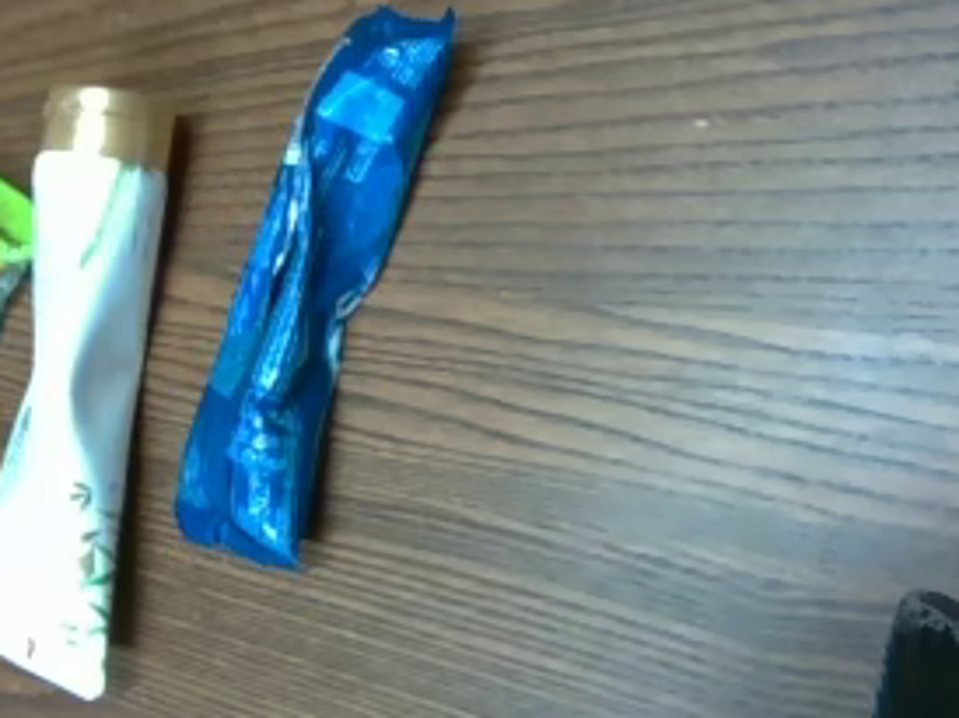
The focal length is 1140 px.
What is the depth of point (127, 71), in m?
0.46
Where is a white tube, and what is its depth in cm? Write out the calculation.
Position in the image: (40, 597)
Opposite edges: (31, 670), (103, 90)
Span in pixels = √((103 − 31)² + (670 − 90)²) = 584 px
True span ≈ 20.9 cm
Distance = focal length × true span / span in pixels = 1140 × 20.9 / 584 = 40.8 cm
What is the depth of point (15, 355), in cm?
45.9
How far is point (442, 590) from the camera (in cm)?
36.2
